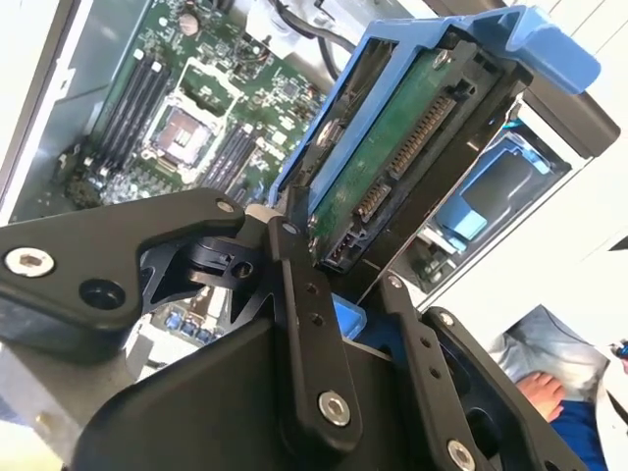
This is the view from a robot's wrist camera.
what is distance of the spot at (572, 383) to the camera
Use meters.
1.019 meters, roughly.

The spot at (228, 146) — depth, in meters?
About 0.486 meters.

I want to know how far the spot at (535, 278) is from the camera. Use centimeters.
Its depth is about 63.8 centimeters.

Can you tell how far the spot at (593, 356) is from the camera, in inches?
About 39.8 inches.

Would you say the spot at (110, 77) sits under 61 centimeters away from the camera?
yes

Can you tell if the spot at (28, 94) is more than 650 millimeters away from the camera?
no

